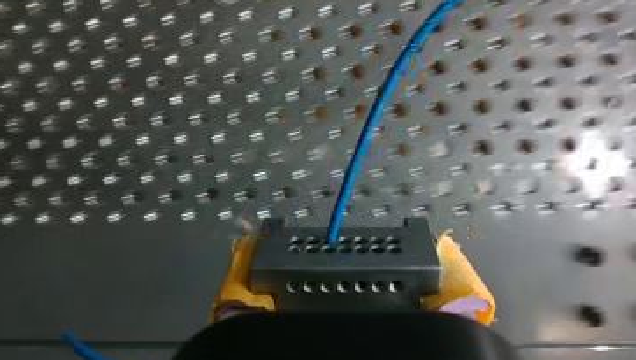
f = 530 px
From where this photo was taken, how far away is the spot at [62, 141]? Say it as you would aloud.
twenty-eight centimetres
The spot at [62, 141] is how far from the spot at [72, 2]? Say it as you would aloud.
seven centimetres
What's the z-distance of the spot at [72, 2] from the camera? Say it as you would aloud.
twenty-seven centimetres
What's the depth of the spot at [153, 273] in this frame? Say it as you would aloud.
twenty-eight centimetres
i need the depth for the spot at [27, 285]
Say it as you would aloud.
twenty-nine centimetres
